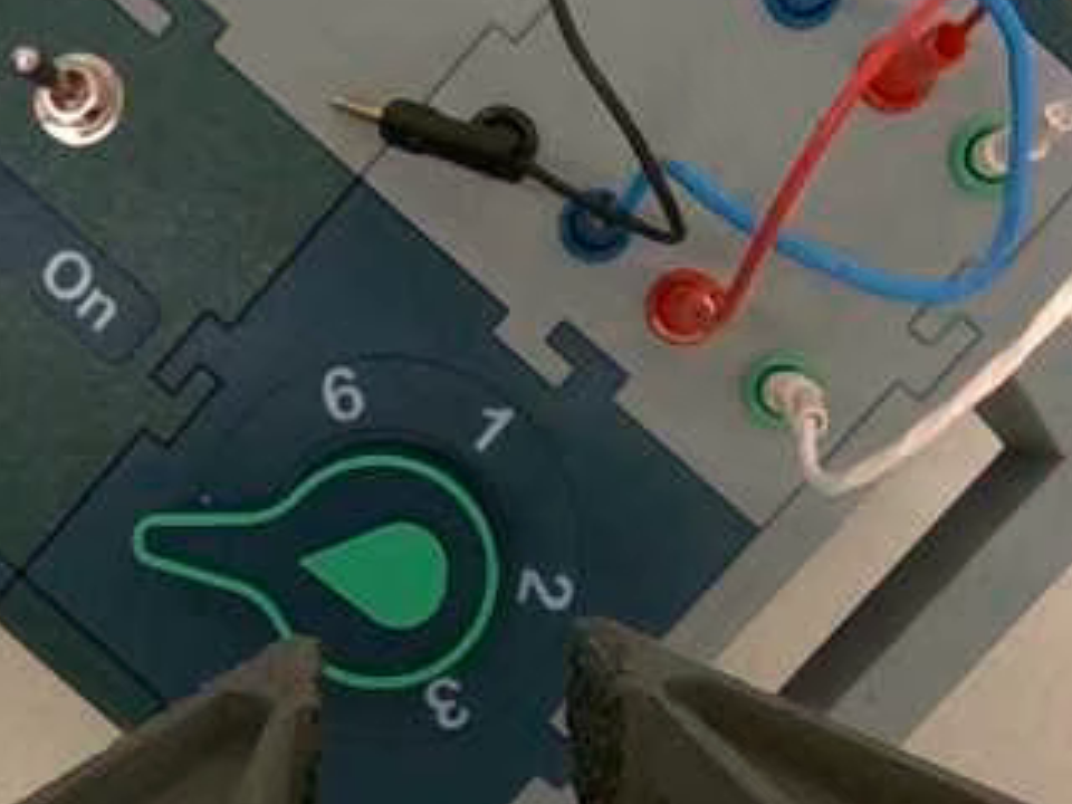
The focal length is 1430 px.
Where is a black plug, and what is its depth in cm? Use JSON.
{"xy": [487, 145], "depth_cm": 25.8}
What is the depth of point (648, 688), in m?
0.118
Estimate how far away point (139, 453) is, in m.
0.276
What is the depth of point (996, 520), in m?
0.268
